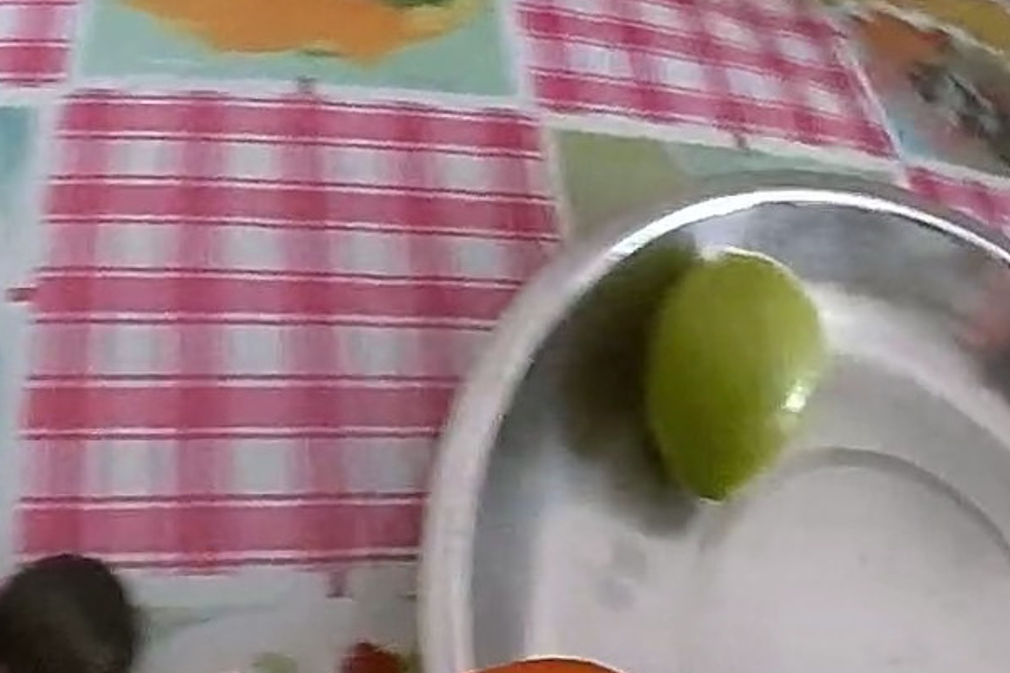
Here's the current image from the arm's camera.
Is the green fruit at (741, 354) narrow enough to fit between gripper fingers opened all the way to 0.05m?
Yes
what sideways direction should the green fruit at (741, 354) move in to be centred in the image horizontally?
Left
